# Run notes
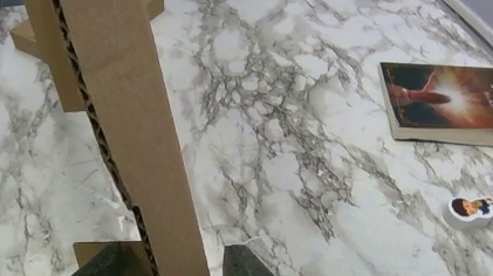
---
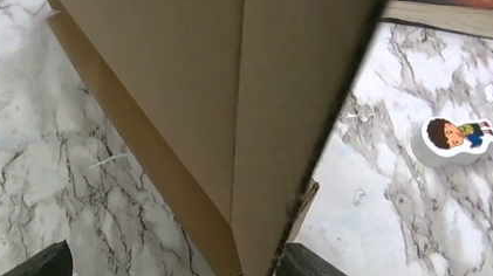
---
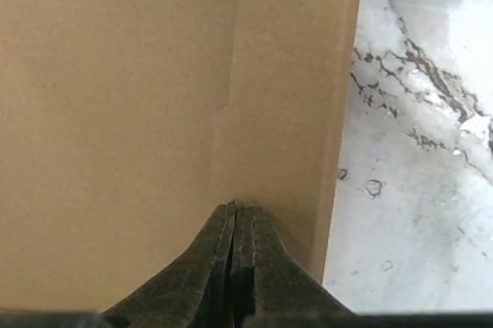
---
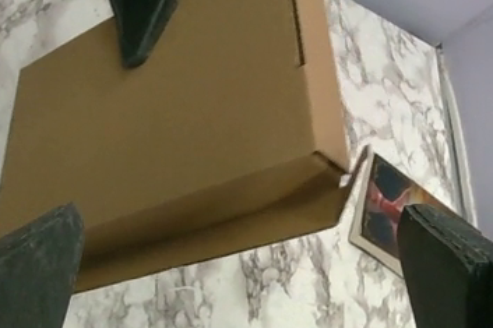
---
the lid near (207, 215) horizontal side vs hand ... Left.
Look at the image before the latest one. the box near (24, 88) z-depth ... 6.7 inches.
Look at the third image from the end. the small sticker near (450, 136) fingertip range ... 9.1 inches.
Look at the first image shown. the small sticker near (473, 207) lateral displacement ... Right: 11.3 inches.
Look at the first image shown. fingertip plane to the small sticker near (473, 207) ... 7.6 inches.
